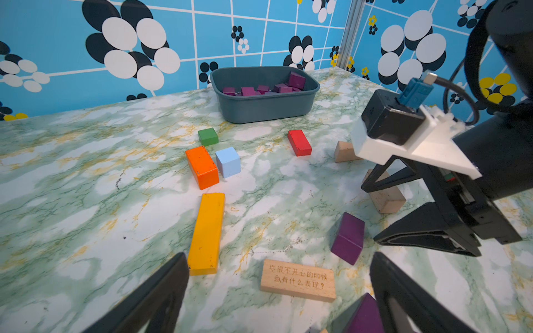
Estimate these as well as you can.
If this scene were split into depth-ordered layers for compositing, would the layer for the red block near (298, 141) sit above the layer for the purple cube near (347, 247)?
1: no
2: yes
1
If the picture were mirrored top-to-bottom, would the purple rectangular bar near (250, 89) then sit nearer the top edge than the purple cube near (347, 247)?
1: no
2: yes
1
Which side of the purple rectangular bar near (250, 89) needs a block so the purple cube near (347, 247) can't slide sideways into it, left or right, from the camera's view?
1: left
2: right
2
If the picture were rotated 90 degrees to the right, would the purple rectangular bar near (250, 89) sit below or above the purple cube near (347, 247)?
1: below
2: above
2
Suppose a radar at the camera lens pinged once. Would the echo off the purple rectangular bar near (250, 89) arrive after the echo off the purple cube near (347, 247)?
1: yes
2: no
1
Would you disagree or agree with calling it a mistake to say the red block near (298, 141) is left of the gripper from the camera's view?
1: disagree
2: agree
2
